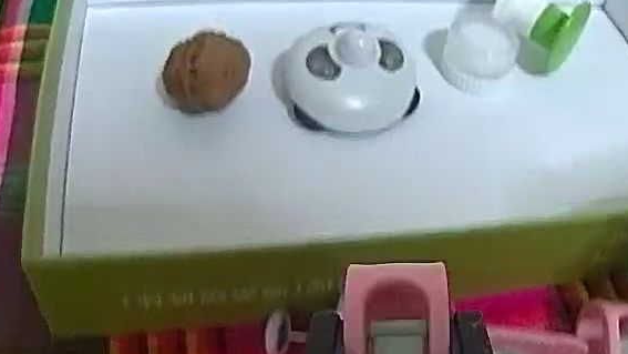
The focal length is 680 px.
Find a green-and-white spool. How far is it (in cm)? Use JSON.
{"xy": [545, 28], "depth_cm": 25.8}
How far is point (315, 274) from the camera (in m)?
0.160
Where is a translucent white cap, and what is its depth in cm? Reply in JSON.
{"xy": [479, 50], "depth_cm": 24.4}
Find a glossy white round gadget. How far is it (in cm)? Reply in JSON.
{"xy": [351, 78], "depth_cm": 21.9}
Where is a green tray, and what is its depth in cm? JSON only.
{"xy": [228, 301], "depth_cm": 16.1}
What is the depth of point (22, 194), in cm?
18.4
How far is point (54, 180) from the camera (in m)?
0.172
